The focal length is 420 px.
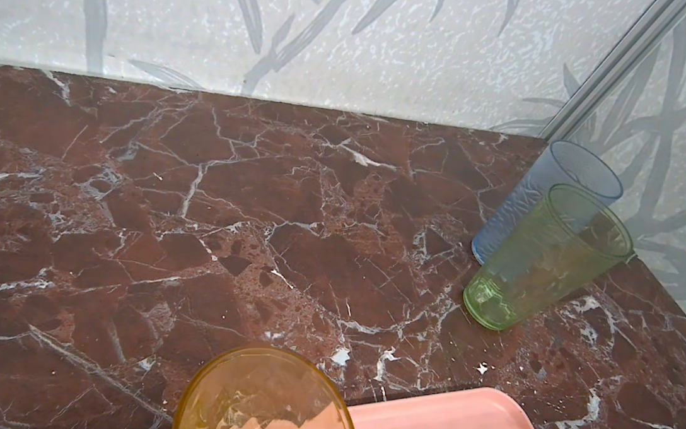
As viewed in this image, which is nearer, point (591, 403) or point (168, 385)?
point (168, 385)

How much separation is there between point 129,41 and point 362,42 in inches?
12.48

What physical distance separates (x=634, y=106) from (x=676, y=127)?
7.4 centimetres

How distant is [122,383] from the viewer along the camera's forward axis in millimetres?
285

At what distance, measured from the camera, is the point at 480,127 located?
0.864 metres

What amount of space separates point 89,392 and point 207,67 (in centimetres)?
44.0

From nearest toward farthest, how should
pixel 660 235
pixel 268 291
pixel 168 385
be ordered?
1. pixel 168 385
2. pixel 268 291
3. pixel 660 235

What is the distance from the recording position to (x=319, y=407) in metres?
0.204

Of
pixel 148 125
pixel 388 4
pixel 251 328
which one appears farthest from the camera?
pixel 388 4

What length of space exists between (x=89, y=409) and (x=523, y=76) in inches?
31.47

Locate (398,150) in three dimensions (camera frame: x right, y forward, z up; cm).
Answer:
(7.3, 66.2, 8.3)

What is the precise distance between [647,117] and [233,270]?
2.431ft

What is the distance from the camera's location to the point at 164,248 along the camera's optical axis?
14.95 inches

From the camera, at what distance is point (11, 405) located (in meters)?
0.243

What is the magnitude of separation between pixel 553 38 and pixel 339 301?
22.94 inches

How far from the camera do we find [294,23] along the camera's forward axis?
598 millimetres

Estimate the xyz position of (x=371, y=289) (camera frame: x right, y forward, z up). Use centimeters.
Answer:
(2.7, 45.7, -7.6)

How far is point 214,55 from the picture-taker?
579 millimetres

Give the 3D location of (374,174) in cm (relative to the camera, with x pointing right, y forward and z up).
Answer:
(3.7, 59.7, 4.7)

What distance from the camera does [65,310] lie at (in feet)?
0.990

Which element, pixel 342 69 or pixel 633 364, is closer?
pixel 633 364

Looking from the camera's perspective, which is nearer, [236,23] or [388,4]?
[236,23]

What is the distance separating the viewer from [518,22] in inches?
28.92
